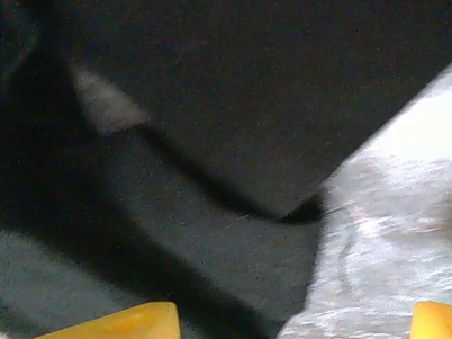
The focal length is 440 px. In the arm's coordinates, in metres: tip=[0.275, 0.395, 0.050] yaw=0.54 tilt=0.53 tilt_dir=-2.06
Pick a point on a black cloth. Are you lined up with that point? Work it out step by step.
Black cloth: at (271, 25)
Spot straight below the gripper: (344, 228)
Gap right in the picture ≈ -0.019 m
Gap up in the picture ≈ 0.052 m
Picture right, in the arm's axes = (cos(yaw), sin(yaw)) = (cos(0.54), sin(0.54)) = (0.858, 0.514)
Picture up, in the arm's axes = (-sin(yaw), cos(yaw)) = (-0.514, 0.858)
Move = gap right × picture right + gap up × picture up = -0.019 × (0.858, 0.514) + 0.052 × (-0.514, 0.858) = (-0.043, 0.035) m
New position = tip + move = (0.275, 0.395) + (-0.043, 0.035) = (0.232, 0.430) m
Distance to move = √((-0.043)² + 0.035²) = 0.055 m
Lined up (within 0.02 m)? 0.055 ≥ 0.02, so no
